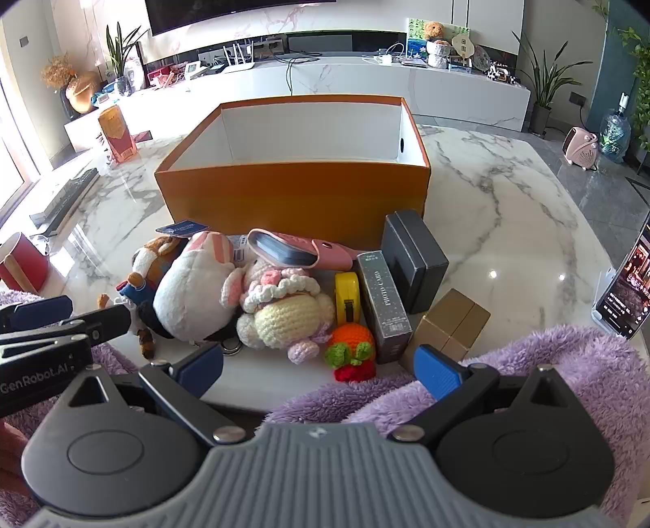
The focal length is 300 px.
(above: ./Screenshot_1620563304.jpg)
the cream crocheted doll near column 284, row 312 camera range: 22.5 cm
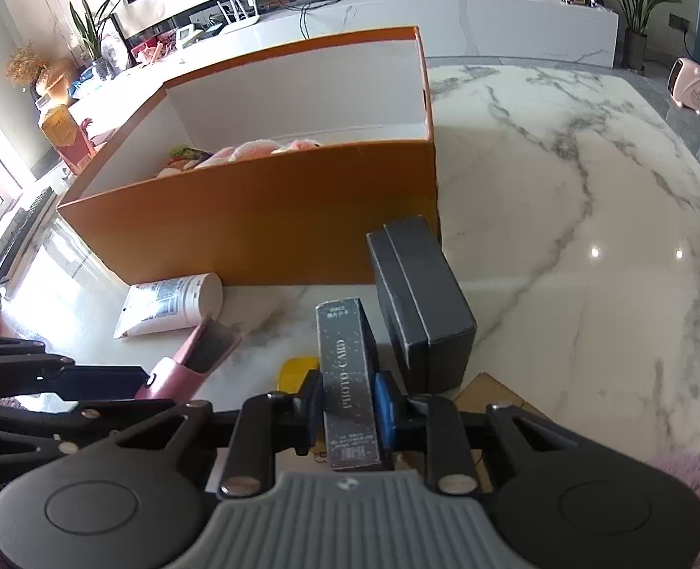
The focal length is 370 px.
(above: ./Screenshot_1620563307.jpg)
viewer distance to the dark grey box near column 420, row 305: 16.3 cm
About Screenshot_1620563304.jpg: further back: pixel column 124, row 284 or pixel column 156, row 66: Pixel column 156, row 66
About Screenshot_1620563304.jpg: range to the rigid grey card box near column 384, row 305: 24.0 cm
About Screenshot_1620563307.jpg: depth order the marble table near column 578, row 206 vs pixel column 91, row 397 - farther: The marble table near column 578, row 206
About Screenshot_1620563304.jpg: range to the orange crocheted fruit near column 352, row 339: 23.9 cm
